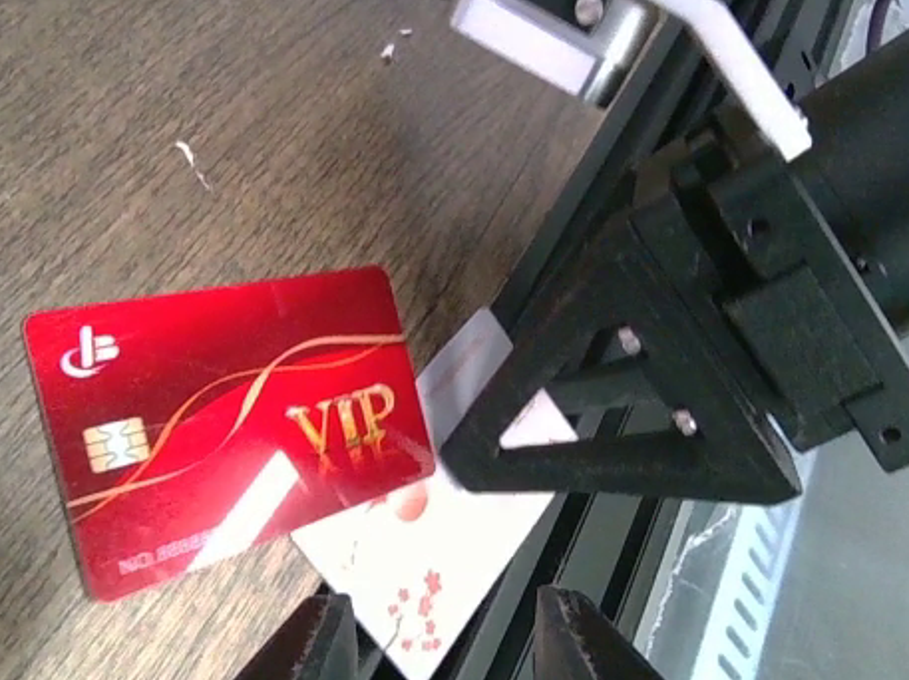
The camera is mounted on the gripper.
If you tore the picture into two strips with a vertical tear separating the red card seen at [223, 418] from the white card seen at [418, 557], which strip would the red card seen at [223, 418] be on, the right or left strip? Left.
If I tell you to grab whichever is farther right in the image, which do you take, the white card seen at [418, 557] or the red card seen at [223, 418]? The white card.
